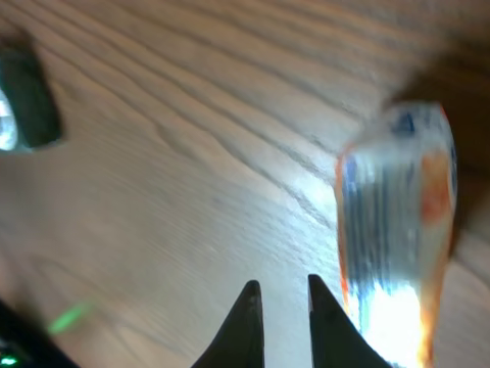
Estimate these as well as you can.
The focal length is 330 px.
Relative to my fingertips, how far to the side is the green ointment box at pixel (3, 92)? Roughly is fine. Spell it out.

seven inches to the left

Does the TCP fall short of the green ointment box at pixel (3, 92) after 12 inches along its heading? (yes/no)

no

